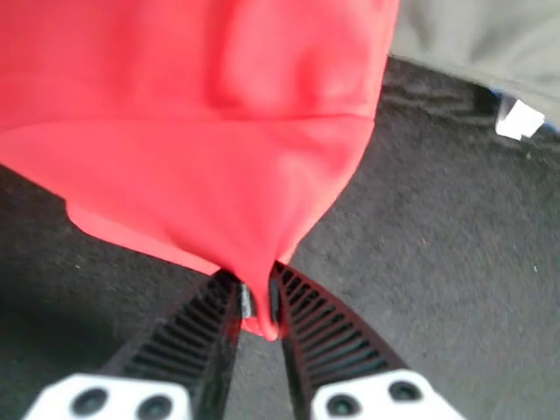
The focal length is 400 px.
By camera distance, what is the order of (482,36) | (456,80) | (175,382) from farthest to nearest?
(456,80) → (482,36) → (175,382)

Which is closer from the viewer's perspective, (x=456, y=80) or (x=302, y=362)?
(x=302, y=362)

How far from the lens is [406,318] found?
234 mm

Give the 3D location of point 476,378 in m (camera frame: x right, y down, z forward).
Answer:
(0.123, 0.107, 0.245)

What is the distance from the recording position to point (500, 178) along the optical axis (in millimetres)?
220

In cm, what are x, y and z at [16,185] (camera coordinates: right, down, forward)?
(-12.9, -0.9, 19.9)

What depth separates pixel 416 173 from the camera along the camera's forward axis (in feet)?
0.706

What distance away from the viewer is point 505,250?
0.230 m

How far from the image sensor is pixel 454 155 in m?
0.215

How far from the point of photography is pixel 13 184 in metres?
0.198

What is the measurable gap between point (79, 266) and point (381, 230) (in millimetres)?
164

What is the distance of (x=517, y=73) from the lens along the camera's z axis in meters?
0.159

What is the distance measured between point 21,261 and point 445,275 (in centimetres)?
23.1

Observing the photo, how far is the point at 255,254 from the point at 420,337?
0.502 feet

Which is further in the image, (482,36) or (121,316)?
(121,316)

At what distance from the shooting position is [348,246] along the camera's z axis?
8.70 inches

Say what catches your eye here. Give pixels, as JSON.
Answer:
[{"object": "red shirt", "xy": [218, 131]}]

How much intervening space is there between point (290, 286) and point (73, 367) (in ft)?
0.554
